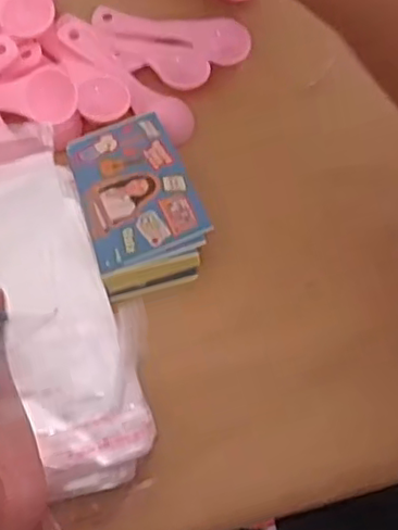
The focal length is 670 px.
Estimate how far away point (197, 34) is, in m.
0.463
